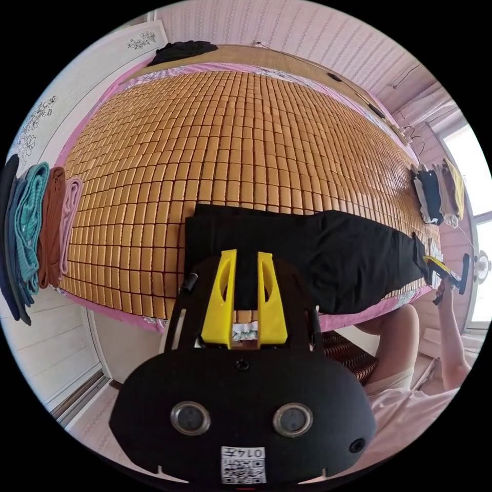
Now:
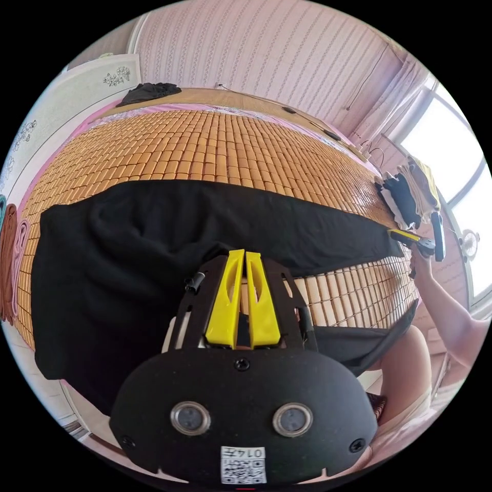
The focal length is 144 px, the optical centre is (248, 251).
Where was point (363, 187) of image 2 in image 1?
[398, 172]
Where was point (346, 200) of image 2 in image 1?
[381, 181]
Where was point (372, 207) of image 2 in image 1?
[403, 192]
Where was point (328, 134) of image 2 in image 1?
[373, 109]
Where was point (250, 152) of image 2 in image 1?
[310, 127]
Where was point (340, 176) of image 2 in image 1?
[379, 157]
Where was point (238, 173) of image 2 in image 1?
[303, 146]
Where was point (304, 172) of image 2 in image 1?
[351, 151]
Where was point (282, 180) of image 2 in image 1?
[334, 156]
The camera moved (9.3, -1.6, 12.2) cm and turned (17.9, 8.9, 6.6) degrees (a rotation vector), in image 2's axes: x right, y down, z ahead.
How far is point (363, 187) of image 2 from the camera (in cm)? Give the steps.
Match in image 1: (398, 172)
Lens distortion: too large to triangulate
Estimated depth: about 53.7 cm
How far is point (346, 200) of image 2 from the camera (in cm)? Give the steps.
Match in image 1: (381, 181)
Lens distortion: too large to triangulate
Estimated depth: about 41.1 cm
